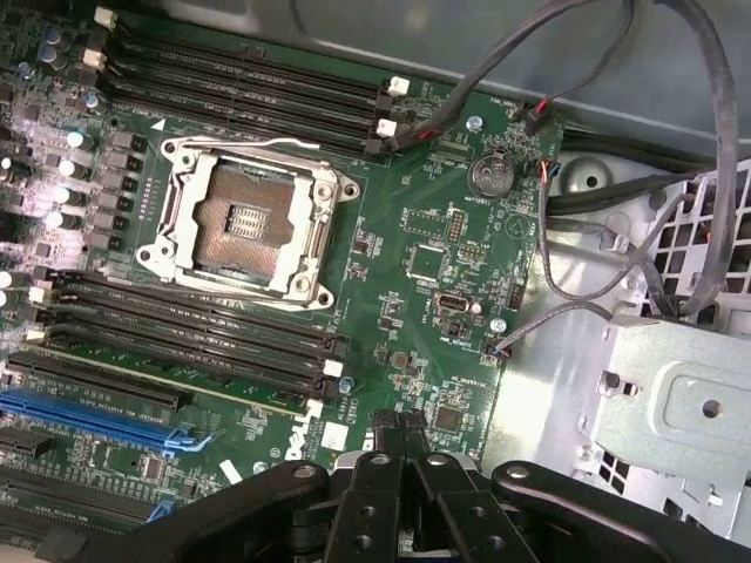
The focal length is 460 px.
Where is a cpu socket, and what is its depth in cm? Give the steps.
Position in the image: (249, 208)
Edges: (165, 201), (327, 239)
Apparent size = sqrt((327 - 165)^2 + (239 - 201)^2) = 166 px
Actual size ≈ 8.4 cm
Distance = focal length * actual size / apparent size = 460 * 8.4 / 166 = 23.3 cm
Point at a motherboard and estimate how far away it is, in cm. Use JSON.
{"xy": [236, 278], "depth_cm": 23.2}
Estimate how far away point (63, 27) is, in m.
0.234
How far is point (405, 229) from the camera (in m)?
0.232
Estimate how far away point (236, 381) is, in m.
0.225
